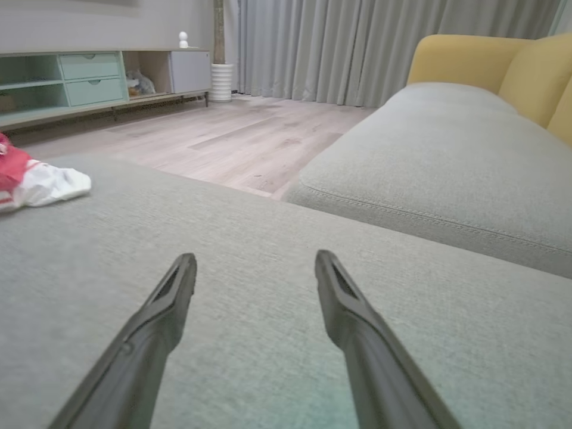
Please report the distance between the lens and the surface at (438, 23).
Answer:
2939 millimeters
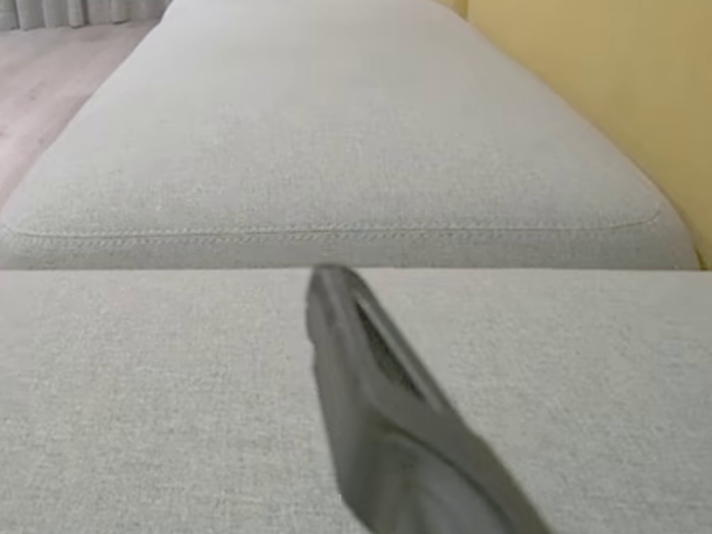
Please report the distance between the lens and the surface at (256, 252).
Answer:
614 millimeters
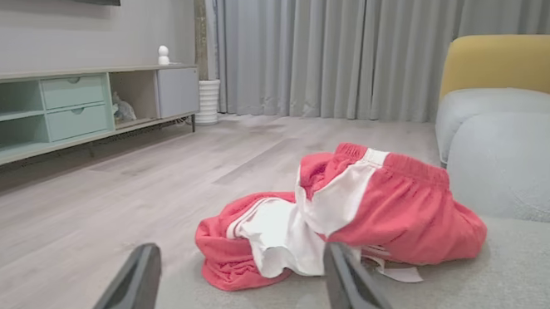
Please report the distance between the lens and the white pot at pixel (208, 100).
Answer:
3494 millimeters
